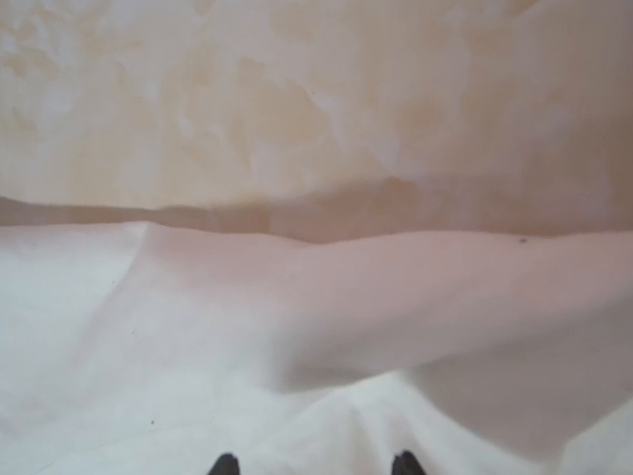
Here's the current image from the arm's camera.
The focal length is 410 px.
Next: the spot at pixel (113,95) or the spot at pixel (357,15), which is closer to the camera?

the spot at pixel (357,15)

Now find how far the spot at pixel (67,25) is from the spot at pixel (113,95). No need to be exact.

roughly 27 mm

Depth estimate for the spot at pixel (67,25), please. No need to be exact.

roughly 137 mm

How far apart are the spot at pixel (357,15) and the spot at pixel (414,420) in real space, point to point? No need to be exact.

roughly 117 mm

